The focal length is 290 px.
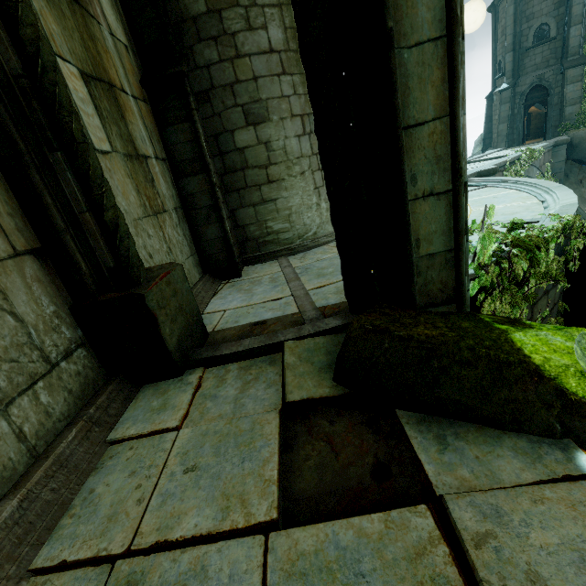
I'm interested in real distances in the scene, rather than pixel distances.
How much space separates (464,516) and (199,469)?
1.46 metres

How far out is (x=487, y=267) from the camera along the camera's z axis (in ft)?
11.0

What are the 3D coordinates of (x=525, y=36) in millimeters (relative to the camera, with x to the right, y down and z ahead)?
(14915, -16504, 18828)

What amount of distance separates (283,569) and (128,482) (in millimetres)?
1193

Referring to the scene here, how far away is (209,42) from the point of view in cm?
557

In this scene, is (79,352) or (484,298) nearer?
(79,352)

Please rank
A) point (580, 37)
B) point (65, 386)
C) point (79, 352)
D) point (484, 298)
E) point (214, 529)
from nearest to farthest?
1. point (214, 529)
2. point (65, 386)
3. point (79, 352)
4. point (484, 298)
5. point (580, 37)

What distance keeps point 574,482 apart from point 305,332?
80.4 inches

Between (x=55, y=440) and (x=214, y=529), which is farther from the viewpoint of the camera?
(x=55, y=440)

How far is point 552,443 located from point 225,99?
696 centimetres

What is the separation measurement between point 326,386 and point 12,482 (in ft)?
6.96

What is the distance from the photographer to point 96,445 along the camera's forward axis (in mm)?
2236

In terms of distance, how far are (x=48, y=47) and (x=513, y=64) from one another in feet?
90.1

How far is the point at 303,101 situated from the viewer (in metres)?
6.36

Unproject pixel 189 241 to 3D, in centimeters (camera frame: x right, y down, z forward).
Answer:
(-205, -103, 582)

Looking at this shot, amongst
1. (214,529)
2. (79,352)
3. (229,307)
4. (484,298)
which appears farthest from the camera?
(229,307)

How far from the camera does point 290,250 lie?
6930mm

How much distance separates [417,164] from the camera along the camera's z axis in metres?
2.27

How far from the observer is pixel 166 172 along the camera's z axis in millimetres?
5422

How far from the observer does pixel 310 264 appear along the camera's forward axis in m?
5.83

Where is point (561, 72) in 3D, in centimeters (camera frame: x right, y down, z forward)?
(1665, -1365, 1816)

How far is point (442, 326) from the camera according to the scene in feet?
7.28

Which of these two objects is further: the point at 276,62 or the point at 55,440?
the point at 276,62
